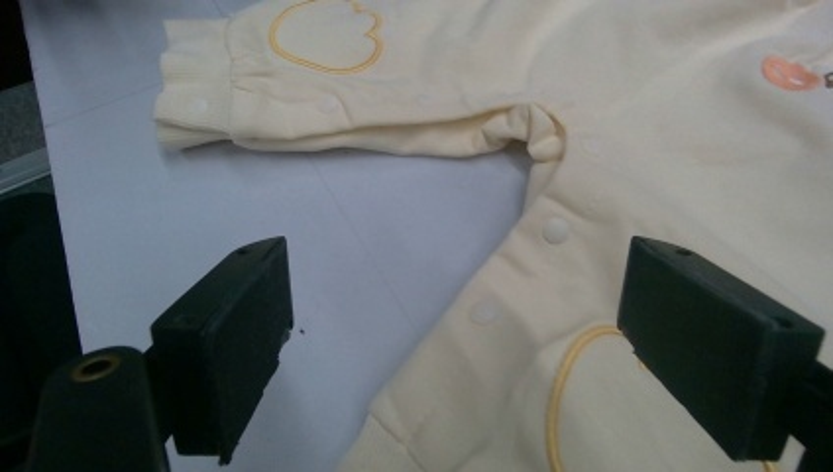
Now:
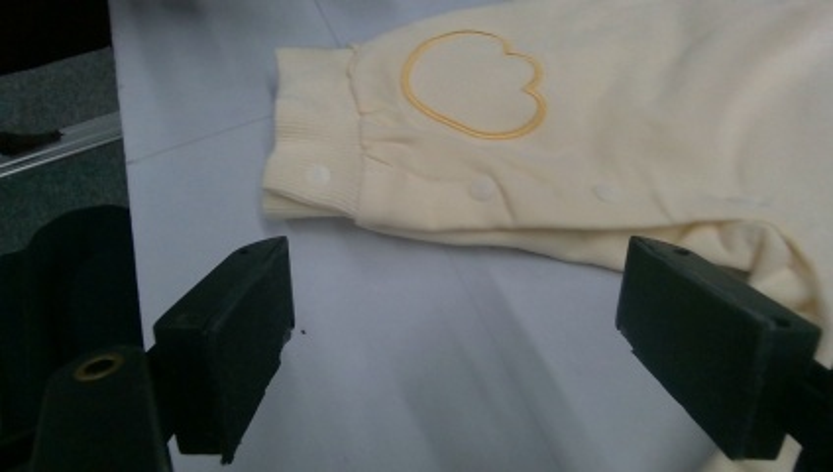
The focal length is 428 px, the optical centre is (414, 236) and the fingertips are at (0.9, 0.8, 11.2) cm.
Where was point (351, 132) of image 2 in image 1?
[223, 73]
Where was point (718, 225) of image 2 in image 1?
[506, 111]
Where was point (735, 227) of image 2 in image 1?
[515, 109]
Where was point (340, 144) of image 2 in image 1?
[215, 82]
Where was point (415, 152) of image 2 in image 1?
[275, 83]
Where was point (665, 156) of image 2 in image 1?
[472, 70]
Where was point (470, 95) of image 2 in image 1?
[324, 42]
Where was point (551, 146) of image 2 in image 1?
[385, 72]
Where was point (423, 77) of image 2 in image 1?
[287, 33]
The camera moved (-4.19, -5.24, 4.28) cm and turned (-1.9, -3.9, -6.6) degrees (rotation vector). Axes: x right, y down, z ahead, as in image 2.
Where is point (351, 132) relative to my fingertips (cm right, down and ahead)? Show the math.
Same point in image 1: (223, 73)
Lens distortion: small
With the camera's turn undone = (223, 73) rotated by (1.9, 3.9, 6.6) degrees = (275, 42)
Shift in y = 42 − 132 = -90 px
Pixels from centre = 42 − 236 = -194 px
Depth = (focal length × move down − pixels from centre × move ahead) ÷ shift = (428 × (-5.24) − (-194) × 4.28) ÷ (-90) = (-2242.72 − (-830.32)) ÷ (-90) = -1412.4 ÷ (-90) = 15.7 cm
Right of the camera = (x − centre x) × depth ÷ focal length = (351 − 414) × 15.7 ÷ 428 = -2.3 cm
Down from the camera = (y − centre y) × depth ÷ focal length = (132 − 236) × 15.7 ÷ 428 = -3.8 cm
Offset = (right, down, depth) − fingertips = (-2.3, -3.8, 15.7) − (0.9, 0.8, 11.2) = (-3.2, -4.6, 4.5) cm
Would closing now pinch that exact spot? no
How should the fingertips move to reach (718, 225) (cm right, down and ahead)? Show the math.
Same point in image 1: (506, 111)
Lens distortion: small
With the camera's turn undone = (506, 111) rotated by (1.9, 3.9, 6.6) degrees = (553, 106)
Shift in x = 553 − 718 = -165 px
Pixels from centre = 553 − 414 = 139 px
Depth = (focal length × move right − pixels from centre × move ahead) ÷ shift = (428 × (-4.19) − 139 × 4.28) ÷ (-165) = (-1793.32 − 594.92) ÷ (-165) = -2388.24 ÷ (-165) = 14.5 cm
Right of the camera = (x − centre x) × depth ÷ focal length = (718 − 414) × 14.5 ÷ 428 = 10.3 cm
Down from the camera = (y − centre y) × depth ÷ focal length = (225 − 236) × 14.5 ÷ 428 = -0.4 cm
Offset = (right, down, depth) − fingertips = (10.3, -0.4, 14.5) − (0.9, 0.8, 11.2) = (9.4, -1.2, 3.3) cm
Would closing now pinch that exact spot? no
